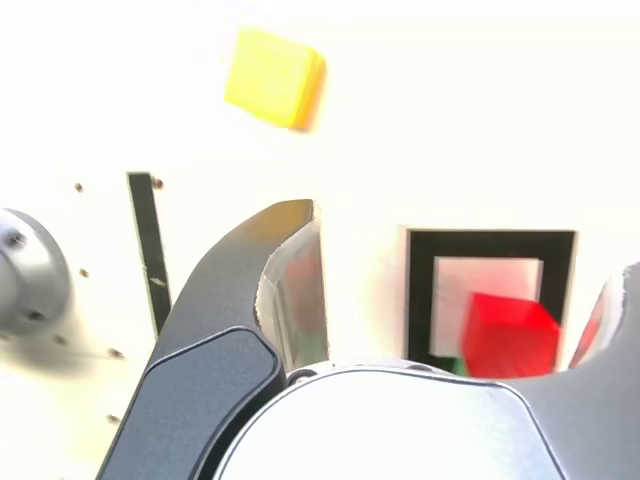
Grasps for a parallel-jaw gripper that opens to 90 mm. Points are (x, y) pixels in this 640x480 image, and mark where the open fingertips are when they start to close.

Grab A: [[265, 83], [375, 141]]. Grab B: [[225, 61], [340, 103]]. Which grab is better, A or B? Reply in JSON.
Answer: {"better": "B", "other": "finger_hits_object"}

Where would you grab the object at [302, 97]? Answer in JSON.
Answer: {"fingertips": [[274, 4], [287, 160]]}

